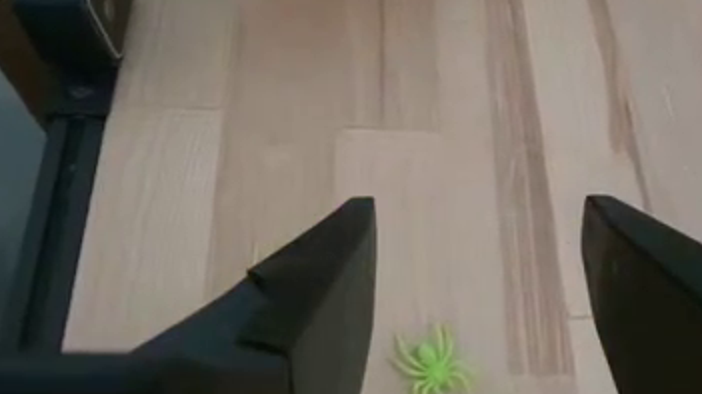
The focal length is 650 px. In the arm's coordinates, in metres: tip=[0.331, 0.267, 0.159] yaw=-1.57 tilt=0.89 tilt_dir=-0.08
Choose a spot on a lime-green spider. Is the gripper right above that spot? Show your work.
Lime-green spider: pixel (429, 363)
Spot straight below the gripper: (392, 374)
Gap right in the picture ≈ 0.015 m
Gap up in the picture ≈ 0.004 m
Picture right, in the arm's axes = (cos(yaw), sin(yaw)) = (cos(-1.57), sin(-1.57)) = (0.001, -1.000)
Picture up, in the arm's axes = (-sin(yaw), cos(yaw)) = (1.000, 0.001)
Move = gap right × picture right + gap up × picture up = 0.015 × (0.001, -1.000) + 0.004 × (1.000, 0.001) = (0.004, -0.015) m
New position = tip + move = (0.331, 0.267) + (0.004, -0.015) = (0.335, 0.252) m
Length of the move = √(0.004² + (-0.015)²) = 0.016 m
Lined up (within 0.02 m)? 0.016 < 0.02, so yes
